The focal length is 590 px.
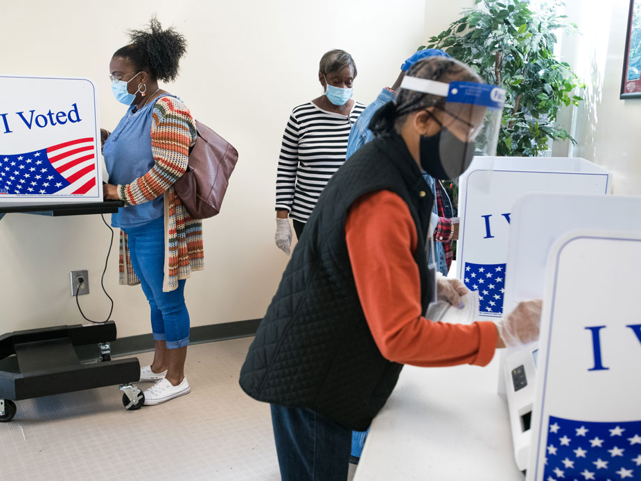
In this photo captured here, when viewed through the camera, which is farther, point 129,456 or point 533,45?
point 533,45

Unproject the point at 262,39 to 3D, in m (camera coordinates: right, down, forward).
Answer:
(-0.31, -1.06, 3.13)

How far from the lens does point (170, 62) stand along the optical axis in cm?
241

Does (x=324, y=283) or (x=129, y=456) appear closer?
(x=324, y=283)

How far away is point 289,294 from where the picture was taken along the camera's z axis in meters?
1.02

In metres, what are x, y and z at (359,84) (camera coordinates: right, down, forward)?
(0.23, -0.91, 3.43)

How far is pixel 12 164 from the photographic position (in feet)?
6.75

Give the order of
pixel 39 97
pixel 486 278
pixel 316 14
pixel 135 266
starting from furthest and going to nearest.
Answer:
1. pixel 316 14
2. pixel 135 266
3. pixel 39 97
4. pixel 486 278

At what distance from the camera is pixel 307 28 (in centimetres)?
322

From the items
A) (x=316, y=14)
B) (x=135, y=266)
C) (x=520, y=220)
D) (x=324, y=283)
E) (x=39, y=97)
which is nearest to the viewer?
(x=324, y=283)

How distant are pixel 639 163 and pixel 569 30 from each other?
1.23 m

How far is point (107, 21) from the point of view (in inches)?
109

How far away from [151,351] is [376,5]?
230 centimetres

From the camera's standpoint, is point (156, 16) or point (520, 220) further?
point (156, 16)

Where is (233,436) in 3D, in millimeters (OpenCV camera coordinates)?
(-344, 773, 2322)

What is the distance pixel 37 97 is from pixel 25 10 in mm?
807

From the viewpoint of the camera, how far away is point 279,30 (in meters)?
3.16

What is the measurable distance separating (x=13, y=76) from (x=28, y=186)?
1.24 ft

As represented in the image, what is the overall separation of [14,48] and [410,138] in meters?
2.32

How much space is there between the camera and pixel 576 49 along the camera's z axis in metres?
3.13

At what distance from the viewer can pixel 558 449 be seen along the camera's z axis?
85 cm

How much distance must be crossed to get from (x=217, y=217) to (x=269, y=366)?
2211 mm

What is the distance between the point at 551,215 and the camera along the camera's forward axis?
113 cm
